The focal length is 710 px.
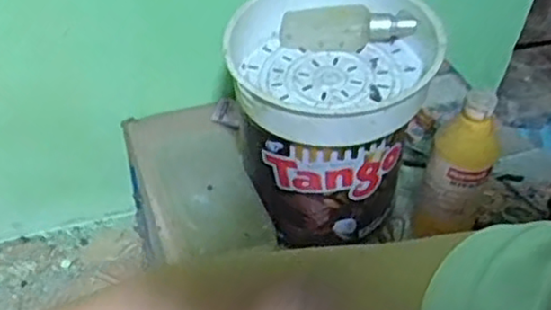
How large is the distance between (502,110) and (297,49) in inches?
19.01

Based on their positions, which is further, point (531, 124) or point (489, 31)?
point (489, 31)

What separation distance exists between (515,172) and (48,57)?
0.489 metres

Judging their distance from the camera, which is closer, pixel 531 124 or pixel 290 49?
pixel 290 49

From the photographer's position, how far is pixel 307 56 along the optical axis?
61.7 centimetres

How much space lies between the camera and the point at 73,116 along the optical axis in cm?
80.1

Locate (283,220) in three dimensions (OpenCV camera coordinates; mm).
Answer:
(7, 59, 646)

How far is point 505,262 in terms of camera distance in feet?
0.973

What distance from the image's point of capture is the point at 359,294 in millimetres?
348

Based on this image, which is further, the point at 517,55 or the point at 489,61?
the point at 489,61

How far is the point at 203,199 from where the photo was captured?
24.56 inches

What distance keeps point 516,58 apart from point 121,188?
598mm

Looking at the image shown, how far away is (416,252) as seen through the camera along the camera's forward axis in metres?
0.356

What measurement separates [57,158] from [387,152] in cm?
41.5

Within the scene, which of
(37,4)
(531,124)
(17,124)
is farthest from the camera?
(531,124)

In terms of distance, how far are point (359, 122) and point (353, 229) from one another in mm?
155

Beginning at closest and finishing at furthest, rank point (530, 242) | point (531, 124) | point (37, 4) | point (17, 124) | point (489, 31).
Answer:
point (530, 242) < point (37, 4) < point (17, 124) < point (531, 124) < point (489, 31)

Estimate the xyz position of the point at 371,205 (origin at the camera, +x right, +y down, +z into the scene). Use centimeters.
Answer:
(8.5, 4.5, 64.3)

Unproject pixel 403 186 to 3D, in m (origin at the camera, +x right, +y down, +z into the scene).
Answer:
(0.127, 0.032, 0.726)

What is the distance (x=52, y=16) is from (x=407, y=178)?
393 mm

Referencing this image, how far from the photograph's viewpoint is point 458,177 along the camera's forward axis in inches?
24.06

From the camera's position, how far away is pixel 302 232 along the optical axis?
0.647m

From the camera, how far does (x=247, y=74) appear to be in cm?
61.0
